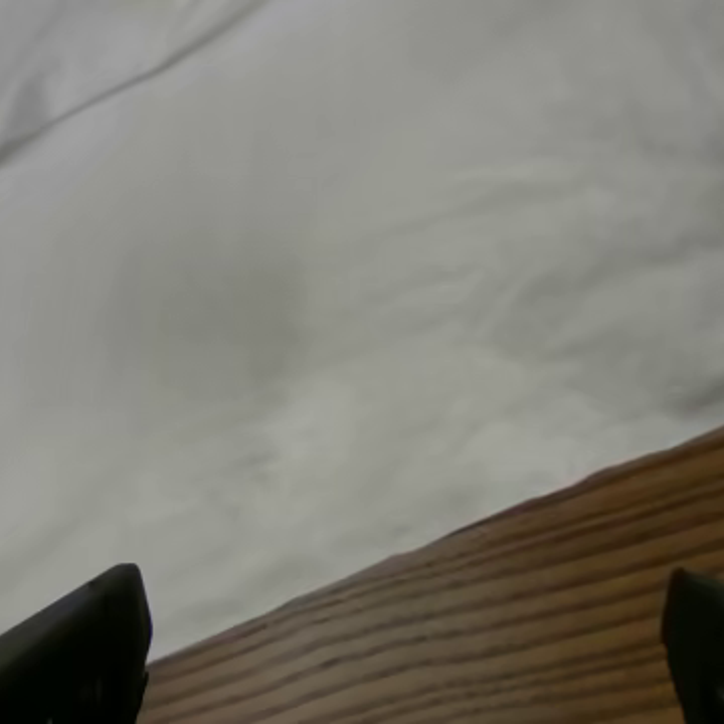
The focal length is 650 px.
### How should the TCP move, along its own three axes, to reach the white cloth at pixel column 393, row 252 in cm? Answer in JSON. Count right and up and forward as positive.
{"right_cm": -0.7, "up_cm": 2.7, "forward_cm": 9.3}

